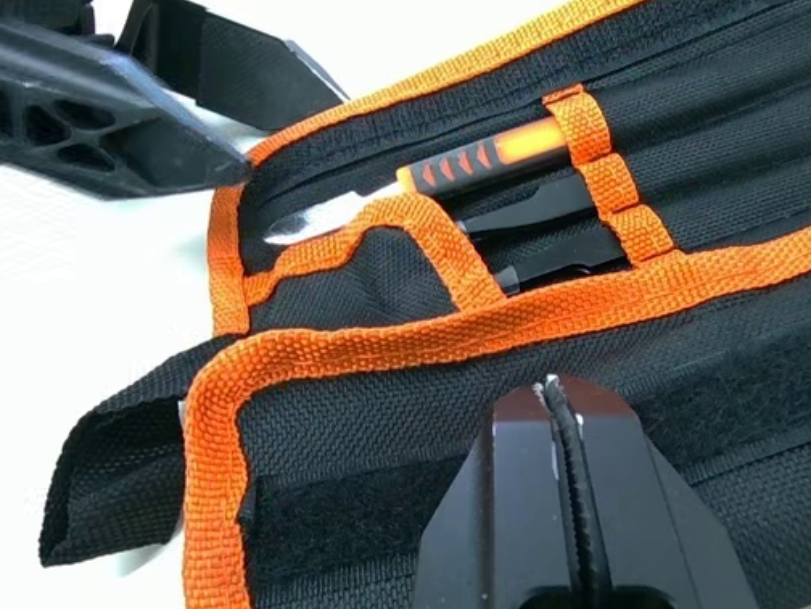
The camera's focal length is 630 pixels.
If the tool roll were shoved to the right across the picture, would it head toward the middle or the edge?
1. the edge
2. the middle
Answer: 1
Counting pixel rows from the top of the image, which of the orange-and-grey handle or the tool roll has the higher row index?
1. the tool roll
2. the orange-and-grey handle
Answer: 1
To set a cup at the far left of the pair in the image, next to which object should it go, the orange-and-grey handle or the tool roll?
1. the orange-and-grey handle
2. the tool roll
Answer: 1
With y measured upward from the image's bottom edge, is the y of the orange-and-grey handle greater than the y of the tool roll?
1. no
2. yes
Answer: 2
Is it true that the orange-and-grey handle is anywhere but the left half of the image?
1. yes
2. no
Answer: 1
